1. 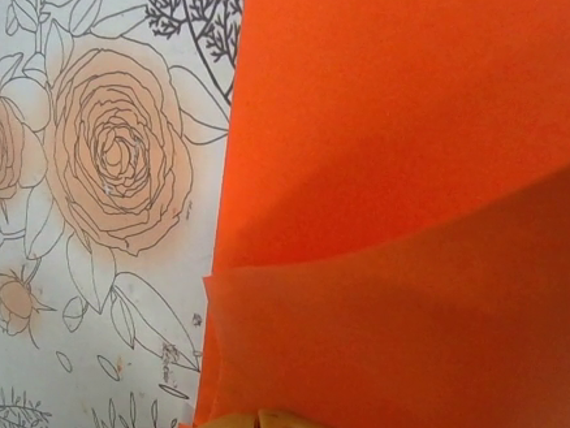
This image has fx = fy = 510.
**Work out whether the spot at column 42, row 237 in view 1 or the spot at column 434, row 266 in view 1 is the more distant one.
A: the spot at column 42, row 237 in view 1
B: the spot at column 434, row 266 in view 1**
A

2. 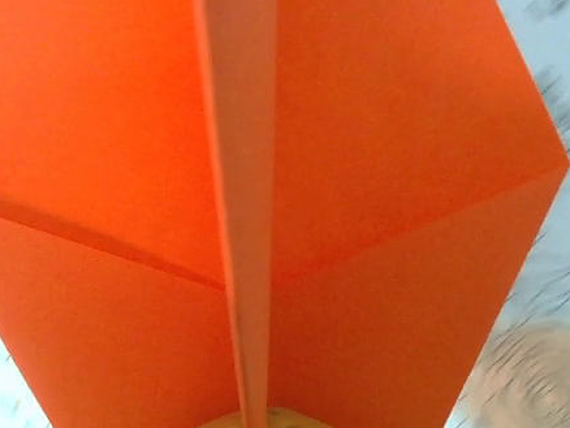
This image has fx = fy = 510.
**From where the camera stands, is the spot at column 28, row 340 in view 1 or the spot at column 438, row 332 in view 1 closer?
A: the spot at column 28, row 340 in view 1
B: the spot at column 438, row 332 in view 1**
B

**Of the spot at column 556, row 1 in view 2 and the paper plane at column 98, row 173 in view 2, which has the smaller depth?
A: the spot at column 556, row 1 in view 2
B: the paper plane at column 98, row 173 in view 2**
B

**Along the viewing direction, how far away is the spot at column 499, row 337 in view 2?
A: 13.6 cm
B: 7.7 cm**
A

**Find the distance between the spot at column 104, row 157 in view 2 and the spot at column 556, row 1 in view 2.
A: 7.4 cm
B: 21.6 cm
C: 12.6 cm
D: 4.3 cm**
C

